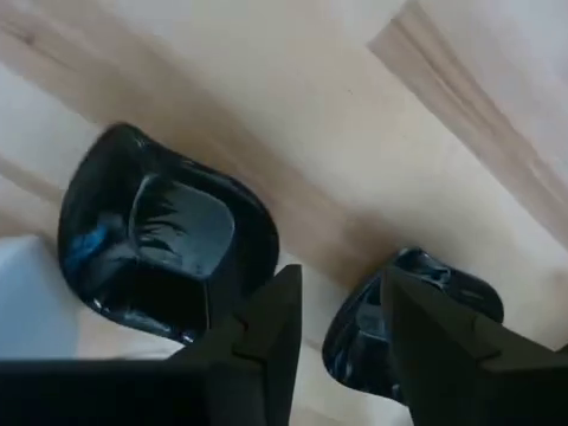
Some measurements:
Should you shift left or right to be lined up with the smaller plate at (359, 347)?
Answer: Confirmed: right.
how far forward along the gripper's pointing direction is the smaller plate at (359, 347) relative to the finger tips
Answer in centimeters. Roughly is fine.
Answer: Roughly 5 centimeters.
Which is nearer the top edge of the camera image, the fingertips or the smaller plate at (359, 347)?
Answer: The fingertips are closer to the top edge than the smaller plate at (359, 347).
